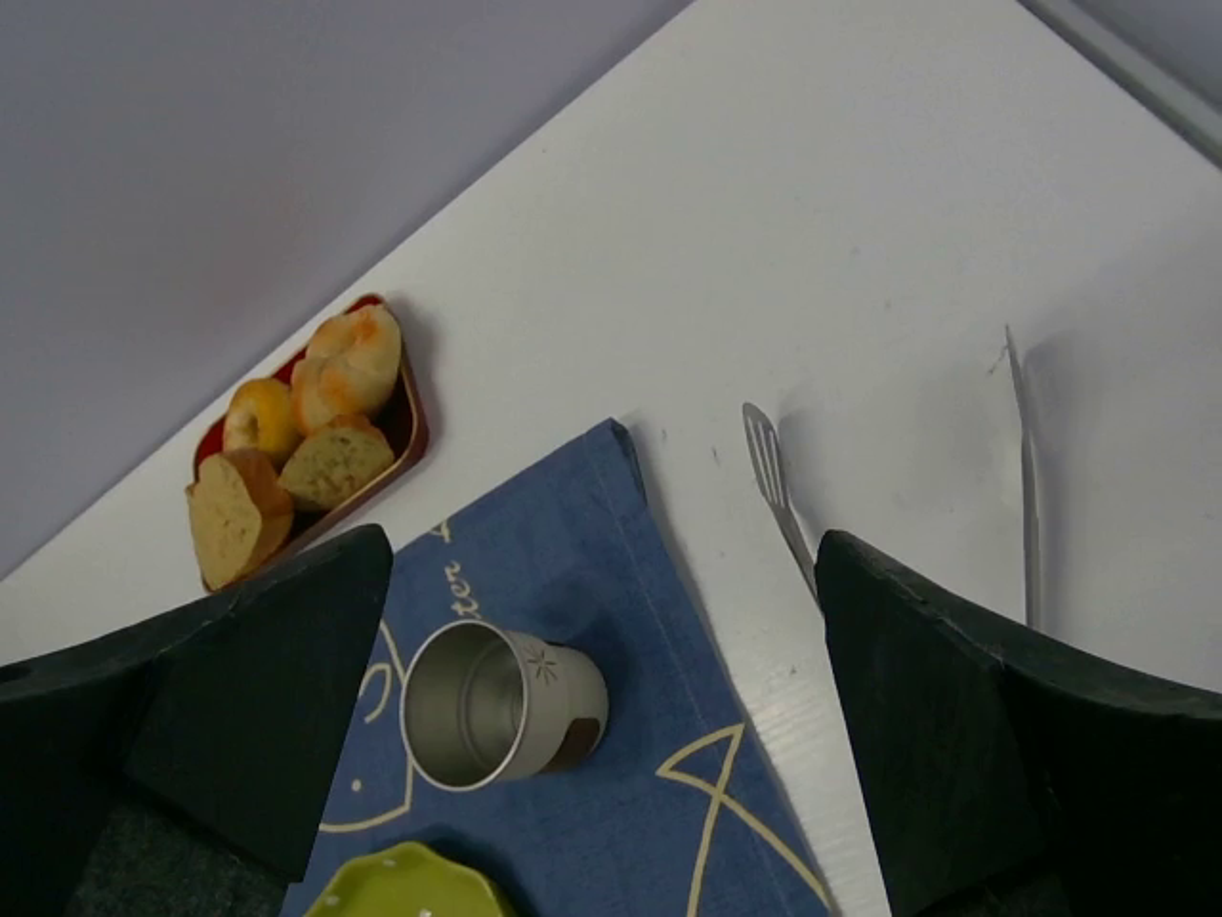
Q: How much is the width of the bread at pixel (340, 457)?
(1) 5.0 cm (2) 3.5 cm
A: (1) 5.0 cm
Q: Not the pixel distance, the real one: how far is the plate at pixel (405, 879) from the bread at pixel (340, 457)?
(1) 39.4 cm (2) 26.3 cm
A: (2) 26.3 cm
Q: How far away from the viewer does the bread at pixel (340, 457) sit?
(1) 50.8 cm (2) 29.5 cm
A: (1) 50.8 cm
